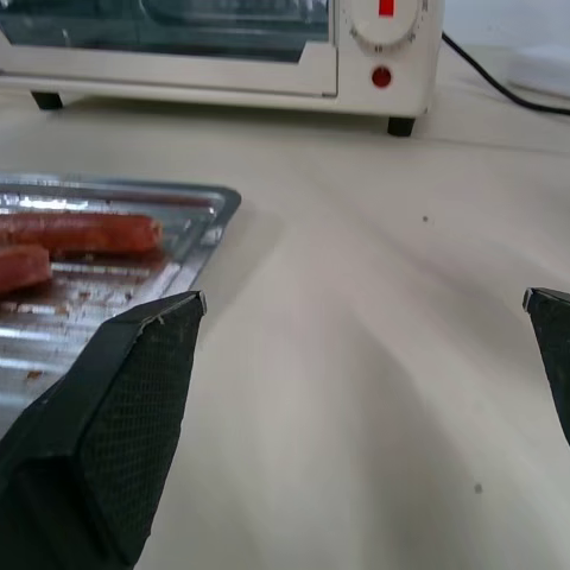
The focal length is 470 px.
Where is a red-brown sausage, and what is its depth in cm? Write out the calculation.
Pixel: (61, 232)
Edges: (65, 252), (66, 213)
Span in the image = √((66 - 65)² + (252 - 213)²) = 39 px
Actual span ≈ 1.6 cm
Depth = focal length × actual span / span in the image = 470 × 1.6 / 39 = 19.3 cm
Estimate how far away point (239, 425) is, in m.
0.139
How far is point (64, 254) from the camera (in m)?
0.196
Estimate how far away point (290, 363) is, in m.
0.159
